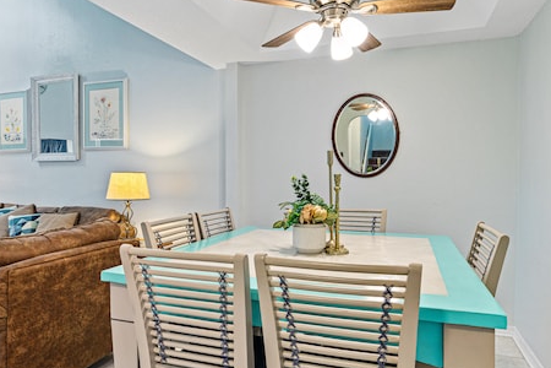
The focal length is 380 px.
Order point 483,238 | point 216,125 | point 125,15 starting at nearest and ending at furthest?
1. point 483,238
2. point 125,15
3. point 216,125

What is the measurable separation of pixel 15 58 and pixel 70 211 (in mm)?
2293

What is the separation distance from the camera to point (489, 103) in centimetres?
296

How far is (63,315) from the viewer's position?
83.1 inches

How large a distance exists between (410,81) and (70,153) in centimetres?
386

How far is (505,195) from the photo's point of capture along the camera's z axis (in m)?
2.96

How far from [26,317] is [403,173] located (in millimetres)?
2738

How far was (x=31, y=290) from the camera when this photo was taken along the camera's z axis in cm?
192

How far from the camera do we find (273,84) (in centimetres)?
363

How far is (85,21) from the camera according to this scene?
4.43m

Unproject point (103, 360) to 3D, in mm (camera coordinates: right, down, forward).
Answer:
(-1142, 1162, 2624)

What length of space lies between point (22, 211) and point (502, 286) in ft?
15.6

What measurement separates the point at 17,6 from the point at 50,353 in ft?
15.3

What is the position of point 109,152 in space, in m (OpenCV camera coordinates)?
(-1.90, -0.37, 4.42)

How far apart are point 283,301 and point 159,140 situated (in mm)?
3377

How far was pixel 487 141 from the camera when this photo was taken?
2.98 m

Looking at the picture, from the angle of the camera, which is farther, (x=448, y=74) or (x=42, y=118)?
(x=42, y=118)

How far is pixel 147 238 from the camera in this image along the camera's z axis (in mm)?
1996

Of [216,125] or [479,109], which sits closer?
[479,109]

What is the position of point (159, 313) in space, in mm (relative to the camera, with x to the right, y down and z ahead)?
(-392, 435, 1329)

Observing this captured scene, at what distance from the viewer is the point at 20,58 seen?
190 inches

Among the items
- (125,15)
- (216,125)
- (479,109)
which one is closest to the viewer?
(125,15)

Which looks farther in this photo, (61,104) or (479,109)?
(61,104)
